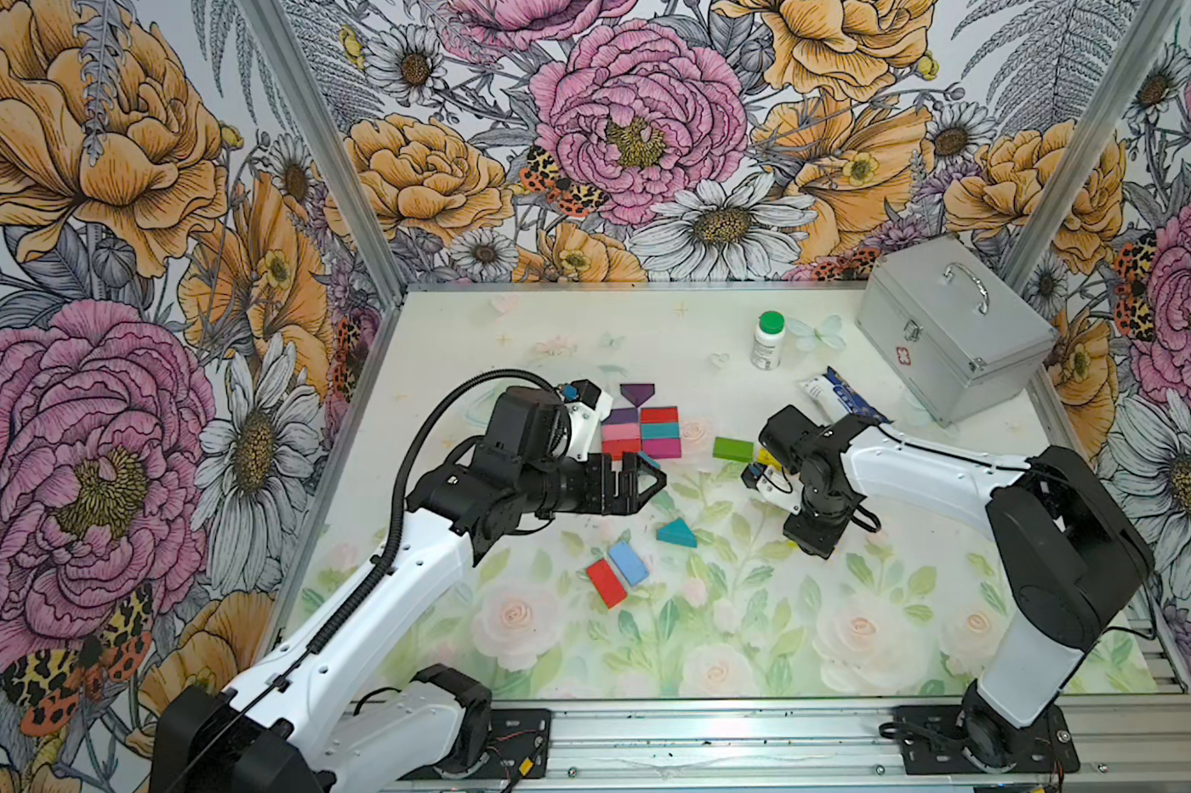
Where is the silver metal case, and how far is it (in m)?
(925, 310), 0.992 m
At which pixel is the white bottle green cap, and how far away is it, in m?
(765, 350), 1.077 m
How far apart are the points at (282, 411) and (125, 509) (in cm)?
27.9
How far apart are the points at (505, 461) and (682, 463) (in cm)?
44.0
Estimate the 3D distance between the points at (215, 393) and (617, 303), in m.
0.651
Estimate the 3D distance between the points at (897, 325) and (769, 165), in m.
0.336
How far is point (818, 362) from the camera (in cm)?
113.4
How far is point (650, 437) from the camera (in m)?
1.014
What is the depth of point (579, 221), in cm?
116.5
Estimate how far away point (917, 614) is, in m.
0.852
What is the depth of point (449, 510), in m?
0.563
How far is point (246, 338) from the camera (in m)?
0.850
